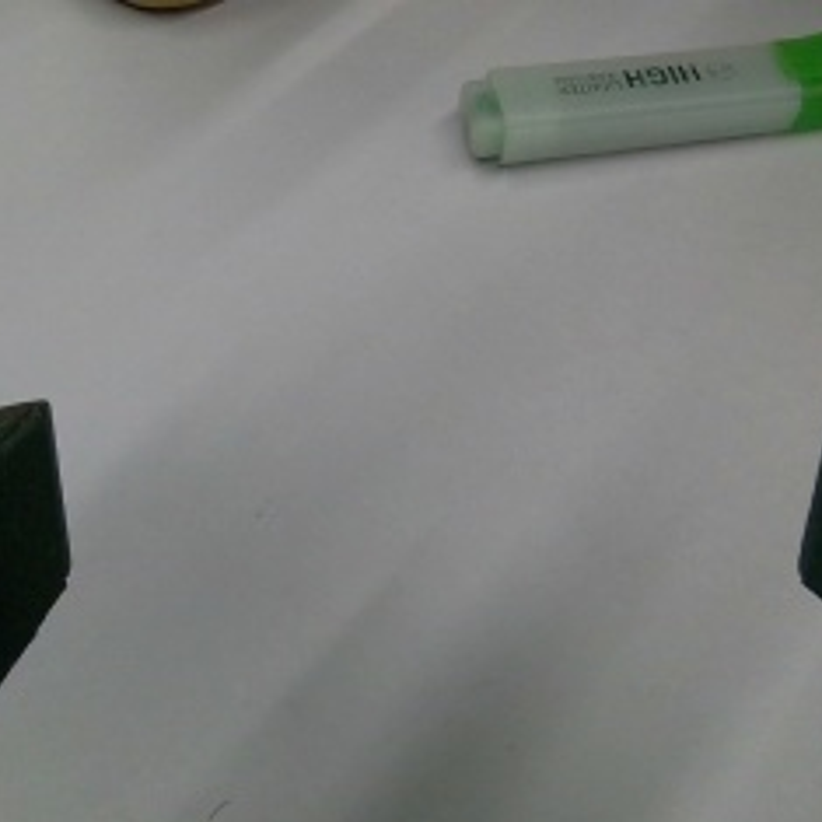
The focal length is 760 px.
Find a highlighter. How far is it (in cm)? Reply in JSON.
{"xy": [708, 92], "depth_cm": 18.8}
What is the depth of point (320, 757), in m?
0.136
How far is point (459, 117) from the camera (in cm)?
20.5
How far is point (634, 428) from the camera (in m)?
0.162
